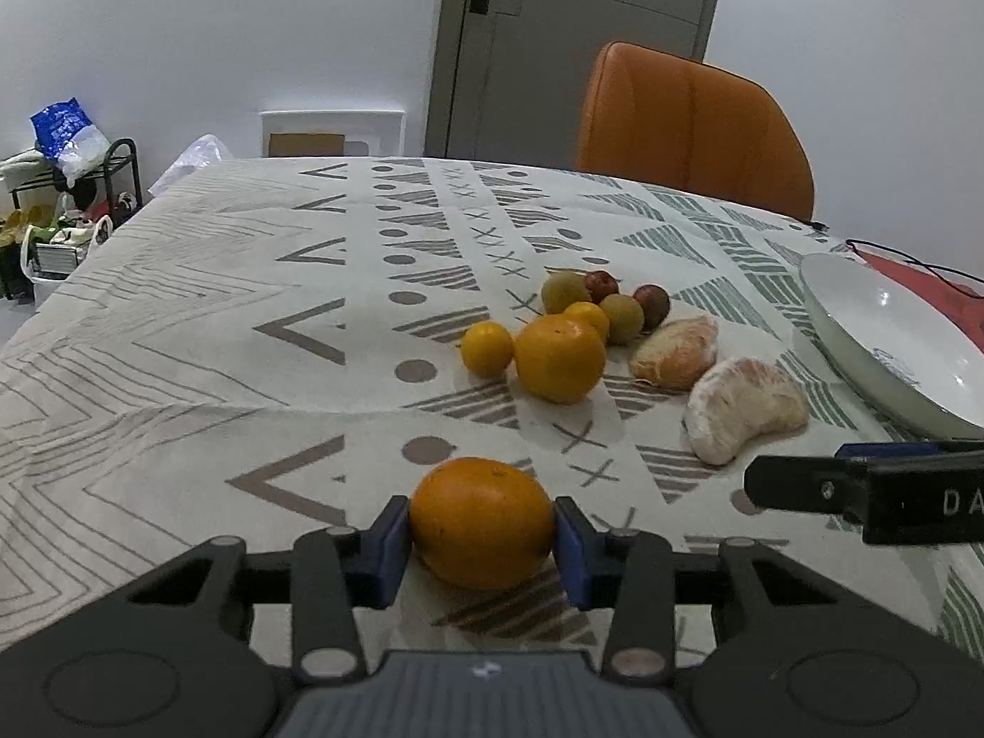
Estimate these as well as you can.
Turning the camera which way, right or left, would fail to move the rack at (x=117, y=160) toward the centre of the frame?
right
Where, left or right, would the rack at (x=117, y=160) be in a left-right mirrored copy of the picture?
right
